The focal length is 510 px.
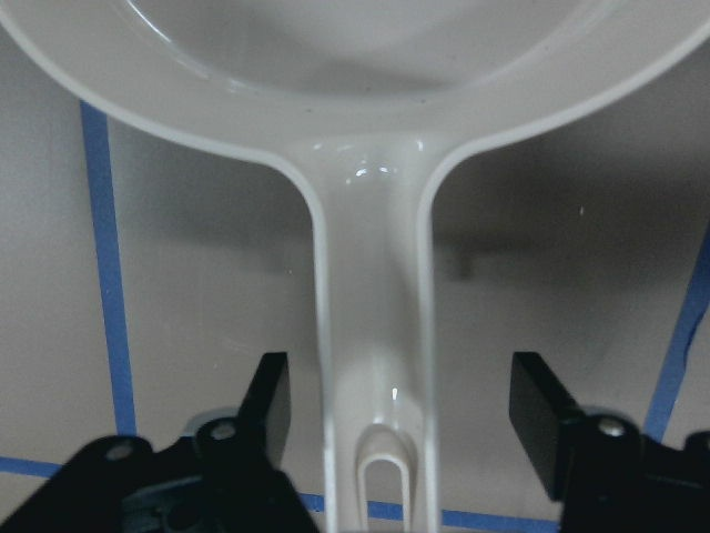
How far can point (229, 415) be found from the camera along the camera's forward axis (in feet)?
0.351

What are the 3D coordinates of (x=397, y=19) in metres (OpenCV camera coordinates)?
(0.013, -0.083, 0.173)

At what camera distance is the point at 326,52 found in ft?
0.579

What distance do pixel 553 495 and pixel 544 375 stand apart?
2.7 cm

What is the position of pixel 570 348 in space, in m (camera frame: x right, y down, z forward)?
(0.086, 0.034, 0.209)

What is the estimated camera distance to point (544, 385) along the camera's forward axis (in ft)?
0.396

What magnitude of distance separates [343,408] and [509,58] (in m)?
0.128

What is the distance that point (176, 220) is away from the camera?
0.209m

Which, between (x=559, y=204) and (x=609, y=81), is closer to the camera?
(x=609, y=81)

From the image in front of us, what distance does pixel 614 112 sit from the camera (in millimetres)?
186

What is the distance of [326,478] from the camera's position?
0.157m

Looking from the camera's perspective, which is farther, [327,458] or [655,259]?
[655,259]

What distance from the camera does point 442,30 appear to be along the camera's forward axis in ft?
0.568

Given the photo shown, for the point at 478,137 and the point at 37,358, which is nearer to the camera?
the point at 478,137

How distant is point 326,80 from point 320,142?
33 mm

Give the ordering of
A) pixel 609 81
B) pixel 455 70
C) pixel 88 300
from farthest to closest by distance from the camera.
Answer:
pixel 88 300
pixel 455 70
pixel 609 81

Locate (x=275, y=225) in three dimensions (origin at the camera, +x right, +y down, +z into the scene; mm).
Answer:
(-34, -16, 207)

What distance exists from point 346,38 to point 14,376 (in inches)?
8.18

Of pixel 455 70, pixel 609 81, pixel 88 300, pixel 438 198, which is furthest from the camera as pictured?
pixel 88 300

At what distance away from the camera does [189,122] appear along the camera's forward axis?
143 mm

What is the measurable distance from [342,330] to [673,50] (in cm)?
12.1

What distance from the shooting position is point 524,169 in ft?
0.631
